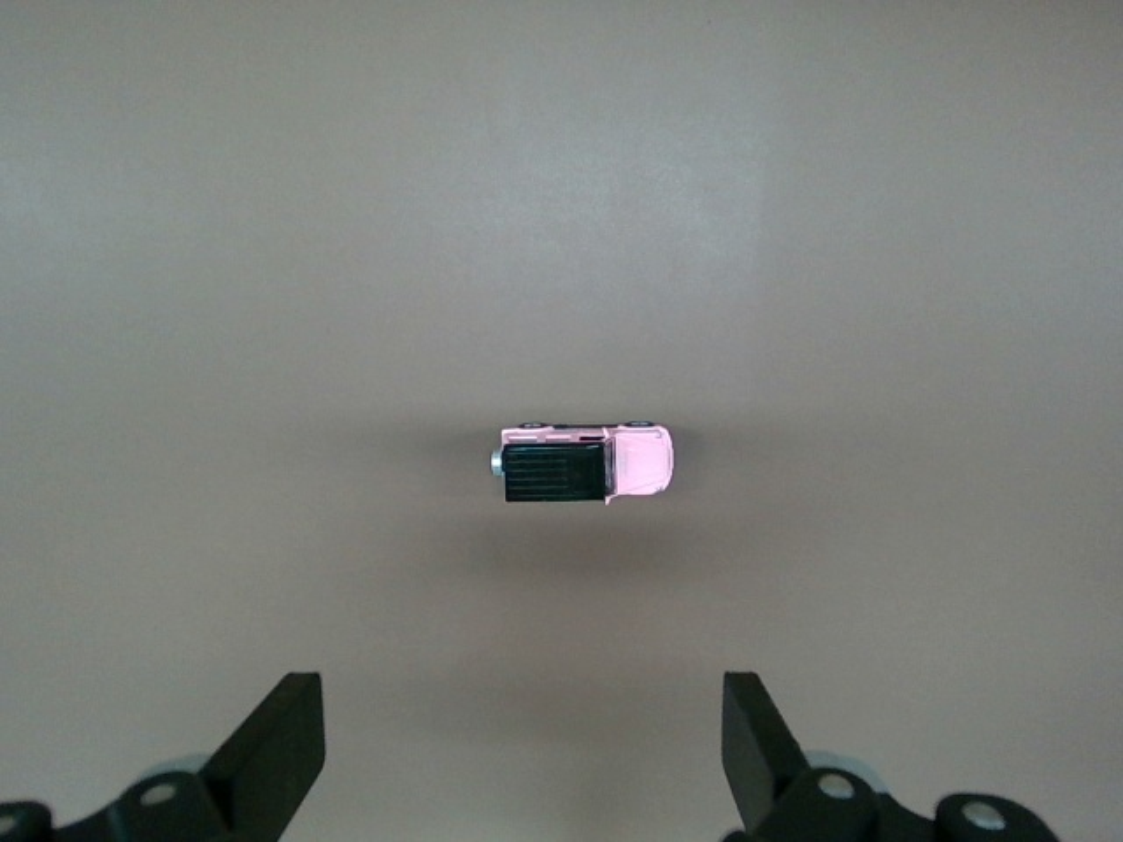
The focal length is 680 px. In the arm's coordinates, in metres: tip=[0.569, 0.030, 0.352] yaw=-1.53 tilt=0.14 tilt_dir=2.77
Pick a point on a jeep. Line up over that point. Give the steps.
Jeep: pixel (581, 465)
Going straight down, the gripper lands at: (579, 409)
Offset right in the picture ≈ 0.003 m
Offset up in the picture ≈ -0.029 m
Picture right, in the arm's axes = (cos(yaw), sin(yaw)) = (cos(-1.53), sin(-1.53)) = (0.041, -0.999)
Picture up, in the arm's axes = (-sin(yaw), cos(yaw)) = (0.999, 0.041)
Move = offset right × picture right + offset up × picture up = 0.003 × (0.041, -0.999) + (-0.029) × (0.999, 0.041) = (-0.029, -0.004) m
Target = tip + move = (0.569, 0.030) + (-0.029, -0.004) = (0.540, 0.026) m
Length of the move = √((-0.029)² + (-0.004)²) = 0.029 m
Lined up before moving (within 0.02 m)? 0.029 ≥ 0.02, so no
